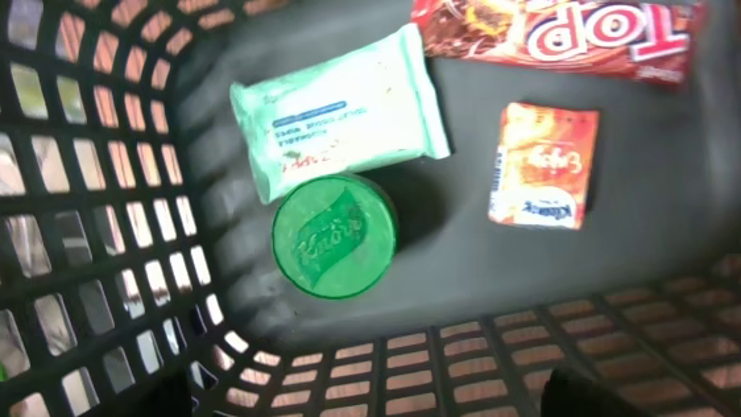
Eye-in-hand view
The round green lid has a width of 2.5 in.
